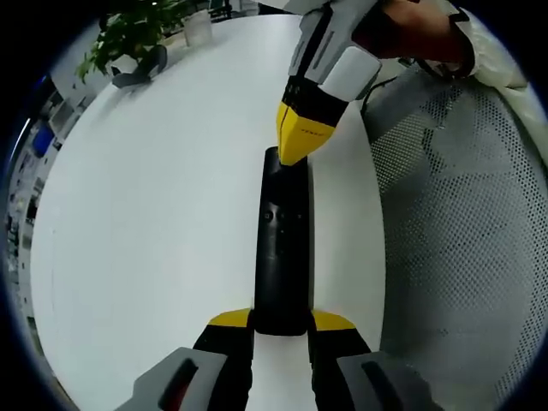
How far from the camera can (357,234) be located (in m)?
0.142

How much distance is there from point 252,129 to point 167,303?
0.637ft

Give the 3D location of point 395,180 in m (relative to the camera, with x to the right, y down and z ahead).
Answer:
(0.125, -0.043, 0.171)

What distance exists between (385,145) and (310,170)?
0.105 m

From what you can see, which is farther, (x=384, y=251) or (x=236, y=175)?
(x=236, y=175)

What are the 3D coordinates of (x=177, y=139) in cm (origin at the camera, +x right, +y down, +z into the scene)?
(-12.8, -9.6, 17.9)

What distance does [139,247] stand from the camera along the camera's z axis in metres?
0.140

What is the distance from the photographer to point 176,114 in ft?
0.642

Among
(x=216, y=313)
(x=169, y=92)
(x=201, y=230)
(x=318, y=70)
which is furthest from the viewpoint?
(x=169, y=92)

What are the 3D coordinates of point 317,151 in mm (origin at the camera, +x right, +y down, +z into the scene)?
(34, -66, 168)

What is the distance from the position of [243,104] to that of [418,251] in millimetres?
262

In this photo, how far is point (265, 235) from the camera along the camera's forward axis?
12.3 cm

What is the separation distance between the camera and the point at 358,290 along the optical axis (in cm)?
12.9

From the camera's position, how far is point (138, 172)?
0.167 meters

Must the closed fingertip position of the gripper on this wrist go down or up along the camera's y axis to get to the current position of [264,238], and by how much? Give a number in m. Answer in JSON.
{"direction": "up", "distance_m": 0.037}

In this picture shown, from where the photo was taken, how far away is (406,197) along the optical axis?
15.9 centimetres

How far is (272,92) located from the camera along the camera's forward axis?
20.2 cm

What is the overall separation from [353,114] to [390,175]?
0.089 m

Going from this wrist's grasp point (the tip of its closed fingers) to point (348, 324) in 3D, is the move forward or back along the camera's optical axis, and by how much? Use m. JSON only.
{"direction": "back", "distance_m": 0.043}

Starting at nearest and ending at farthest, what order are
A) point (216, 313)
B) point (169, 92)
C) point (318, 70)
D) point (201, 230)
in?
point (318, 70) < point (216, 313) < point (201, 230) < point (169, 92)

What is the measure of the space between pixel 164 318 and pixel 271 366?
0.102 meters

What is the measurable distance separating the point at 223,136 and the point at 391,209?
0.202m

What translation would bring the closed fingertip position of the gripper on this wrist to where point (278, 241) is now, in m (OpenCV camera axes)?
(0.000, -0.035, -0.004)

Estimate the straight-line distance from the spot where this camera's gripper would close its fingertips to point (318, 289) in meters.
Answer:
0.031

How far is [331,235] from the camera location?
5.62 inches

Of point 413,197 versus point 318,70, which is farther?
point 413,197

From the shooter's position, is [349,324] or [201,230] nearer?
[349,324]
